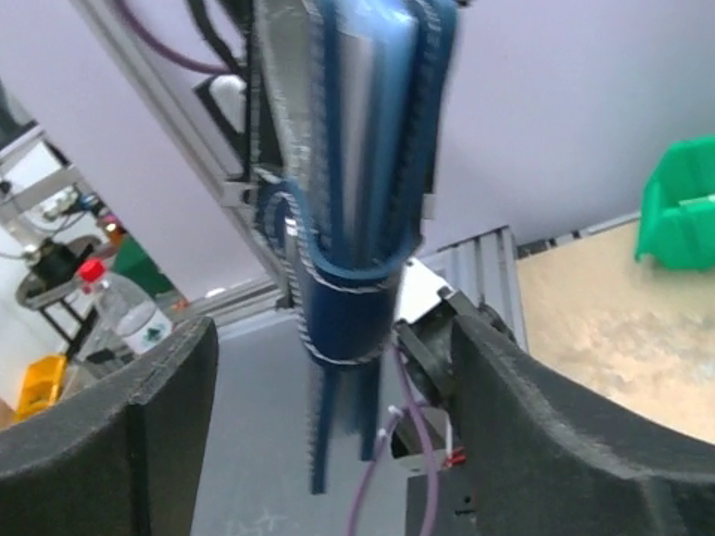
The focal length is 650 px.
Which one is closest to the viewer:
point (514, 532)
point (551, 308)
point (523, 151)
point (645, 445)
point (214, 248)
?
point (645, 445)

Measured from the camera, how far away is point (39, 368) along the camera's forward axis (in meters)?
2.89

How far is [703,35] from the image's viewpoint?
673 mm

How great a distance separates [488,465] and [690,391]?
0.52 metres

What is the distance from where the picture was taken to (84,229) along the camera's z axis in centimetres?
161.5

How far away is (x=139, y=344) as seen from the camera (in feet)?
2.82

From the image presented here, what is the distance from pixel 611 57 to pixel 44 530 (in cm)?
74.8

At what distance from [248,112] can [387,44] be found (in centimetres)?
15.2

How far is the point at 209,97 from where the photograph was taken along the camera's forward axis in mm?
573

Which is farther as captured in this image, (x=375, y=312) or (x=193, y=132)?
(x=193, y=132)

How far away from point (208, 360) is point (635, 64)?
2.283ft

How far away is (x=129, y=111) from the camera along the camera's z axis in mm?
901

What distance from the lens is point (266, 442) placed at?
30.29 inches

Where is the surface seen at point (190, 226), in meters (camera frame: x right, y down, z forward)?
(-0.269, -0.068, 1.037)

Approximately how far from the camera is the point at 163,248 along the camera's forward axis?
1.09m

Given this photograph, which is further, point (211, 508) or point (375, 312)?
point (211, 508)

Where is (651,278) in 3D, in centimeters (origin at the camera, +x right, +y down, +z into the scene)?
(30.0, 1.0, 66.9)

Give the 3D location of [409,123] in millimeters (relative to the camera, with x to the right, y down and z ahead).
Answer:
(8, -22, 100)

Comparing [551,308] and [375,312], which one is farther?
[551,308]

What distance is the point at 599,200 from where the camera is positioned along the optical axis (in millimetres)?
808

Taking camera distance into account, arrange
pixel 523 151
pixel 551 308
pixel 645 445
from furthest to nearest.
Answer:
pixel 523 151
pixel 551 308
pixel 645 445

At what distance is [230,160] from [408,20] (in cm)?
74.6

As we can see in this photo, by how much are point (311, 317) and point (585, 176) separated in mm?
736
